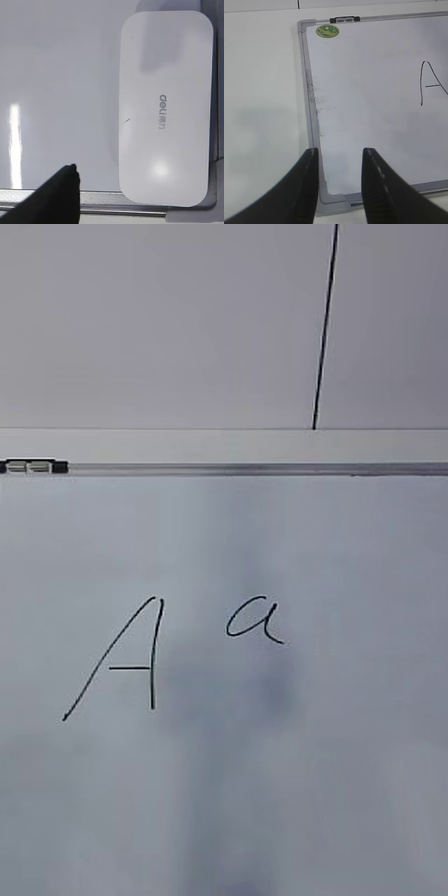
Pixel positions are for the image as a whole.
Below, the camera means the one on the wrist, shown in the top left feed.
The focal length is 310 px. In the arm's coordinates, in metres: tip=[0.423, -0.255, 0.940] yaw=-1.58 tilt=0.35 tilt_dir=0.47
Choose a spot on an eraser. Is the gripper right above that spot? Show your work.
Eraser: at (165, 109)
Spot straight below the gripper: (171, 142)
Error right in the image: about -0.004 m
Error up in the image: about 0.022 m
Image right, in the arm's axes = (cos(yaw), sin(yaw)) = (cos(-1.58), sin(-1.58)) = (-0.009, -1.000)
Image up, in the arm's axes = (-sin(yaw), cos(yaw)) = (1.000, -0.009)
Move = error right * image right + error up * image up = -0.004 * (-0.009, -1.000) + 0.022 * (1.000, -0.009) = (0.022, 0.004) m
New position = tip + move = (0.423, -0.255) + (0.022, 0.004) = (0.445, -0.251) m
Length of the move = sqrt(0.022^2 + 0.004^2) = 0.022 m
Lined up (within 0.02 m)? 0.022 >= 0.02, so no
